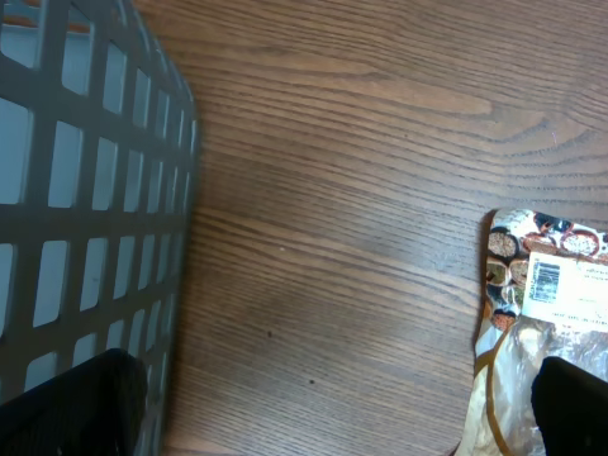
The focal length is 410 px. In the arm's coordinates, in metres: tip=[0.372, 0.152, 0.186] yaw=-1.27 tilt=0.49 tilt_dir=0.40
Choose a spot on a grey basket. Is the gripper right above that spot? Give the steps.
Grey basket: pixel (75, 302)
Spot straight below the gripper: (347, 285)
Gap right in the image ≈ -0.097 m
Gap up in the image ≈ 0.008 m (as if seen from straight overhead; perspective puts the point's pixel below the landing spot)
Image right, in the arm's axes = (cos(yaw), sin(yaw)) = (cos(-1.27), sin(-1.27)) = (0.296, -0.955)
Image up, in the arm's axes = (-sin(yaw), cos(yaw)) = (0.955, 0.296)
Move = gap right · image right + gap up · image up = -0.097 · (0.296, -0.955) + 0.008 · (0.955, 0.296) = (-0.021, 0.095) m
Target = tip + move = (0.372, 0.152) + (-0.021, 0.095) = (0.351, 0.247) m
Distance to move = √((-0.021)² + 0.095²) = 0.097 m
Lined up (within 0.02 m)? 0.097 ≥ 0.02, so no
